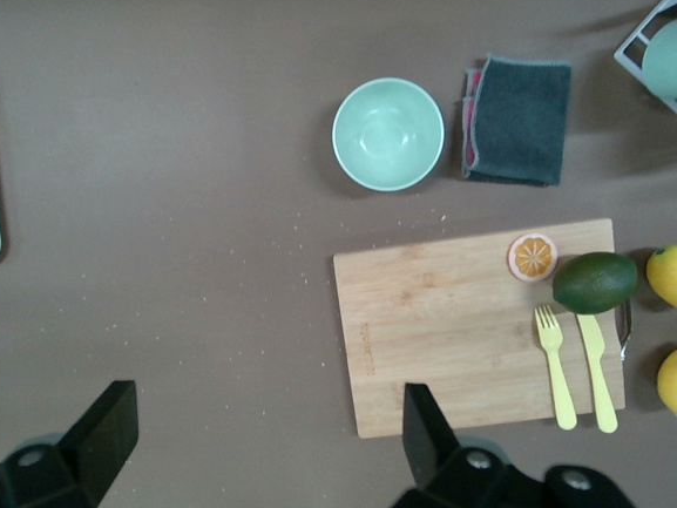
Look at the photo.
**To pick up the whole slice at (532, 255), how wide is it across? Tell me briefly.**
Somewhere near 0.057 meters.

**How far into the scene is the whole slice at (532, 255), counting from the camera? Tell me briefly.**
Maybe 0.531 meters.

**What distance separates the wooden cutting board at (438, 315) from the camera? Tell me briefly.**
0.549 meters, roughly.

